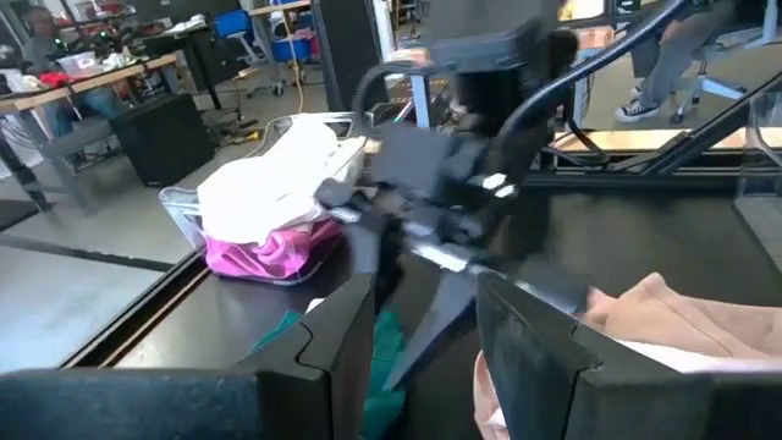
The forward offset of the magenta towel located at [275, 260] from the gripper's fingertips along the approach axis is 286 millimeters.
For the TCP to aim directly at the teal towel located at [384, 402], the required in-plane correction is 17 millimeters to the left and 153 millimeters down.
In the pointing direction, the distance still to close between the jaws and the teal towel located at [384, 402] is 117 millimeters.
Seen from the wrist camera, the magenta towel located at [275, 260] is offset from the fingertips by 137 millimeters to the left.
